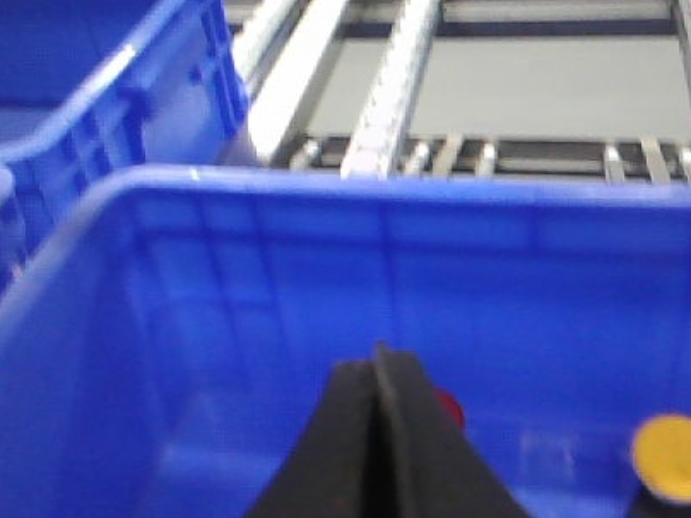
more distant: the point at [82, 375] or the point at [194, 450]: the point at [194, 450]
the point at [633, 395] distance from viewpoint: 44.5 centimeters
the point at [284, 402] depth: 50.4 centimeters
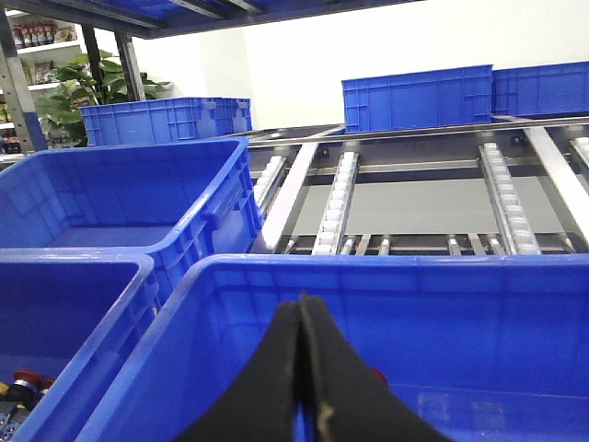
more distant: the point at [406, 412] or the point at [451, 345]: the point at [451, 345]
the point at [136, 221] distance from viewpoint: 88.5 centimeters
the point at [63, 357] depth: 58.9 centimeters
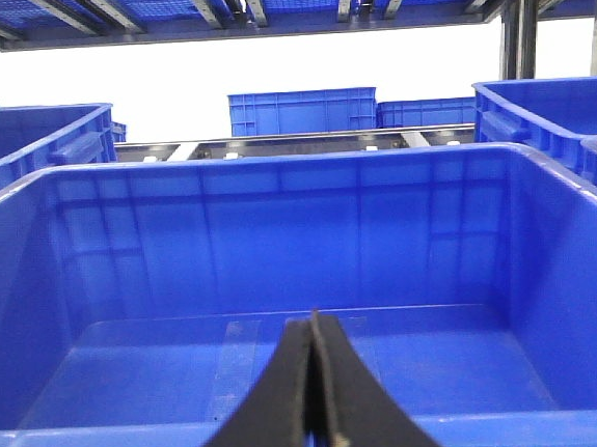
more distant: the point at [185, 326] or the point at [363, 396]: the point at [185, 326]
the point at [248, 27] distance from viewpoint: 207.0 centimeters
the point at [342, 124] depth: 152.0 centimeters
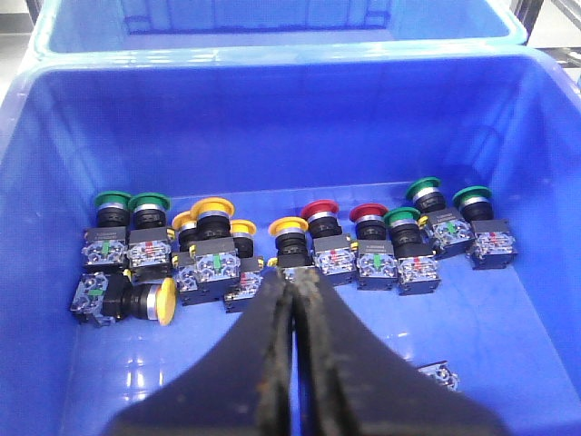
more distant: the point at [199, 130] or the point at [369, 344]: the point at [199, 130]
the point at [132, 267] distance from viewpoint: 37.7 centimeters
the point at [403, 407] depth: 5.5 centimeters
